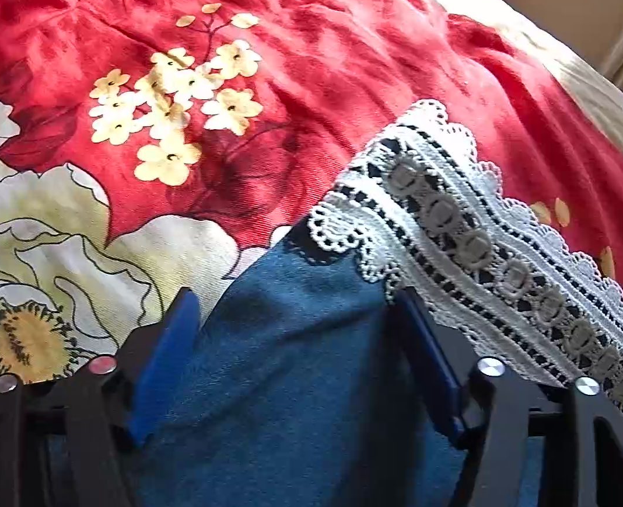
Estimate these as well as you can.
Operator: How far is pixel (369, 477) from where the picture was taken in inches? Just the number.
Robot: 3.4
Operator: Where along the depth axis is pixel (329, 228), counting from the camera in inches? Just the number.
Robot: 4.3
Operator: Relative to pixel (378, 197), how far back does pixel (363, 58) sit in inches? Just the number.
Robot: 1.9
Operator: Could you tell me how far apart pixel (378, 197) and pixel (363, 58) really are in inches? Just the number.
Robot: 3.6
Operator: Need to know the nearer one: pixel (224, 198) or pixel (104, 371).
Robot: pixel (104, 371)
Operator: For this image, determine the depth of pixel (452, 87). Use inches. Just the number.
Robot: 6.2
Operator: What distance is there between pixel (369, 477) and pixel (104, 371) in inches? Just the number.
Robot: 2.9
